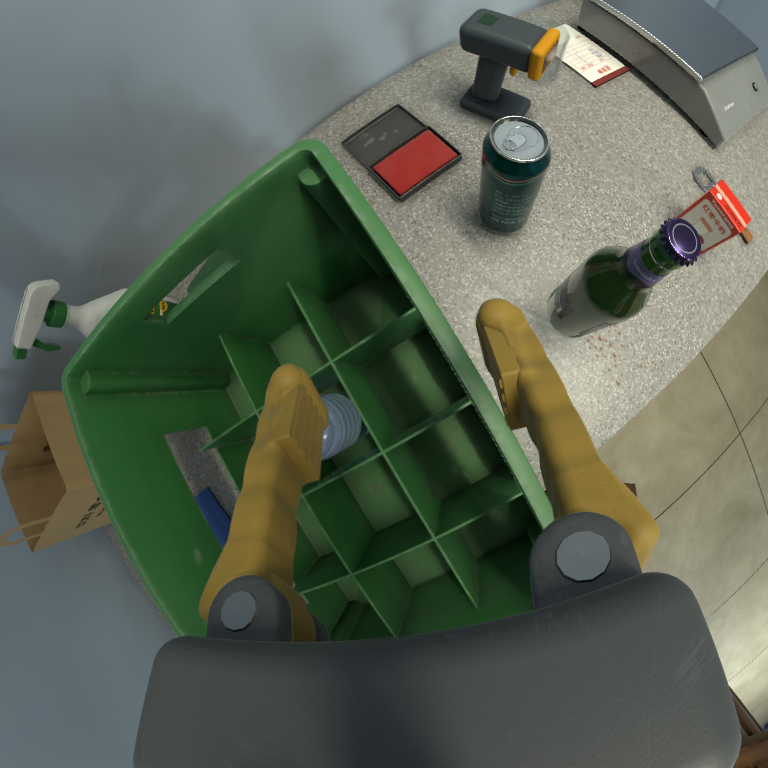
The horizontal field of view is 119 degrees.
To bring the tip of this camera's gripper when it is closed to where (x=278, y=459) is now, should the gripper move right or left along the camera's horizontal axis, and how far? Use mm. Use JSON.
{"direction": "left", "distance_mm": 35}

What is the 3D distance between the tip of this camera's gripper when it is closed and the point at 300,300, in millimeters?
248

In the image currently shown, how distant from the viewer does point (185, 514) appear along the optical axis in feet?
1.005

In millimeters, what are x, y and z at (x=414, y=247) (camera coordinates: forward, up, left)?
(450, 175, -39)

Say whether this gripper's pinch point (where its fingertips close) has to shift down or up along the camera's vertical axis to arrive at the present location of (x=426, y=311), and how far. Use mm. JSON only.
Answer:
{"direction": "up", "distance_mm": 30}

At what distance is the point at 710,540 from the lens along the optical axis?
1.098m

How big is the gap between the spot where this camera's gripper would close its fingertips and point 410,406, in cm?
30.9

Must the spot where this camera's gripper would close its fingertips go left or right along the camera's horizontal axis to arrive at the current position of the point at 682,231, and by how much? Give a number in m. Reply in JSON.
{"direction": "right", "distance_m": 0.174}

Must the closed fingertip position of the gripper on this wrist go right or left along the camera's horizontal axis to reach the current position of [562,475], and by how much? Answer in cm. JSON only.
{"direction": "right", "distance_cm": 3.0}

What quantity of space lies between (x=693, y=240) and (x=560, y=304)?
197 mm

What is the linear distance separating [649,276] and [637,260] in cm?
1.4

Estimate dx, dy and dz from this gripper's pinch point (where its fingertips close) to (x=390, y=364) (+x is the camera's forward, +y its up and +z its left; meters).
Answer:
(0.311, 0.017, -0.003)

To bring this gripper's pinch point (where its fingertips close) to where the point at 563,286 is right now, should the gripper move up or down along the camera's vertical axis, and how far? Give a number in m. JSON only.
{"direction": "up", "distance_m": 0.094}

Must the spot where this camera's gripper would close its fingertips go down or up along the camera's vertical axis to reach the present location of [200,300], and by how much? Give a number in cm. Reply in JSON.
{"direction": "up", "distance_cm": 6.6}

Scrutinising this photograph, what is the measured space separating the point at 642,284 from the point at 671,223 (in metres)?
0.063

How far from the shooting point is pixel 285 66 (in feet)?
1.125

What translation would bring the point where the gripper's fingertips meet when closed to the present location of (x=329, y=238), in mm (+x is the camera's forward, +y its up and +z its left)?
(180, 126, 54)

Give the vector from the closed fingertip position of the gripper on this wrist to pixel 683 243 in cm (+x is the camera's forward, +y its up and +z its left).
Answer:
(2.2, 7.7, -17.3)

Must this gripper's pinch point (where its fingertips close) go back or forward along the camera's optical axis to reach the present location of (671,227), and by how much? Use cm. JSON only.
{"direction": "forward", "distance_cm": 2.4}

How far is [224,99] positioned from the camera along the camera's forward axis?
0.338 metres
